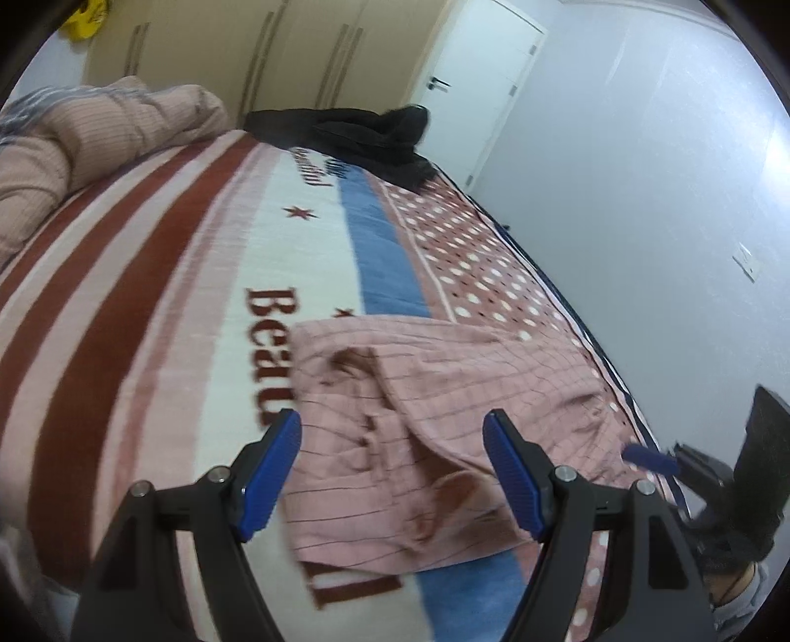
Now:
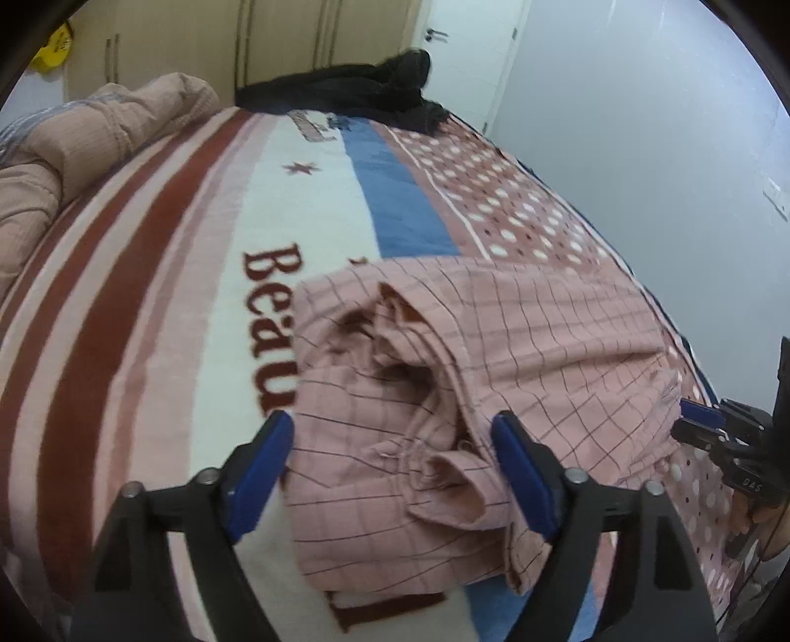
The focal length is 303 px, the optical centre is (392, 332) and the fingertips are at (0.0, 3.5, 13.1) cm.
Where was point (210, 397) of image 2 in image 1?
[216, 409]
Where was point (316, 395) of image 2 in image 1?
[311, 415]
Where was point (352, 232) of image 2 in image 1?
[341, 284]
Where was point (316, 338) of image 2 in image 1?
[314, 370]
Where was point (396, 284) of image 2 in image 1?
[377, 334]
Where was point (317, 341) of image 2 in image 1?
[314, 372]
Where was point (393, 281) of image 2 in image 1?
[375, 332]
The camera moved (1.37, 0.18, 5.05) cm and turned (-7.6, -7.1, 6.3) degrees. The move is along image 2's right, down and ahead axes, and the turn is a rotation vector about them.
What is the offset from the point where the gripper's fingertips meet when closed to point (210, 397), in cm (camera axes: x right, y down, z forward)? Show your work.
Same point in image 1: (216, 409)
Lens distortion: large, but it mostly cancels out here
With the camera's turn undone = (216, 409) rotated by (7.6, 7.1, -6.3) degrees = (273, 379)
Parallax in x = 273 − 210 = 63 px
Pixels from centre = 273 − 392 = -119 px
Depth = (focal length × move right − pixels from centre × move ahead) ÷ parallax = (303 × 1.37 − (-119) × 5.05) ÷ 63 = (415.11 − (-600.95)) ÷ 63 = 1016.06 ÷ 63 = 16.1 cm
Right of the camera ≈ -11.3 cm
Down from the camera ≈ 4.1 cm
Offset = (right, down, depth) − fingertips = (-11.3, 4.1, 16.1) − (0.0, 3.5, 13.1) = (-11.3, 0.6, 3.0) cm
Between the fingers? no
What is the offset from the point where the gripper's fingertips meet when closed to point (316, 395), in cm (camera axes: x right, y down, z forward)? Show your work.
Same point in image 1: (311, 415)
Lens distortion: small
With the camera's turn undone = (311, 415) rotated by (7.6, 7.1, -6.3) degrees = (359, 378)
Parallax in x = 359 − 316 = 43 px
Pixels from centre = 359 − 392 = -33 px
Depth = (focal length × move right − pixels from centre × move ahead) ÷ parallax = (303 × 1.37 − (-33) × 5.05) ÷ 43 = (415.11 − (-166.65)) ÷ 43 = 581.76 ÷ 43 = 13.5 cm
Right of the camera = (x − centre x) × depth ÷ focal length = (316 − 392) × 13.5 ÷ 303 = -3.4 cm
Down from the camera = (y − centre y) × depth ÷ focal length = (395 − 332) × 13.5 ÷ 303 = 2.8 cm
Offset = (right, down, depth) − fingertips = (-3.4, 2.8, 13.5) − (0.0, 3.5, 13.1) = (-3.4, -0.7, 0.4) cm
Between the fingers? maybe
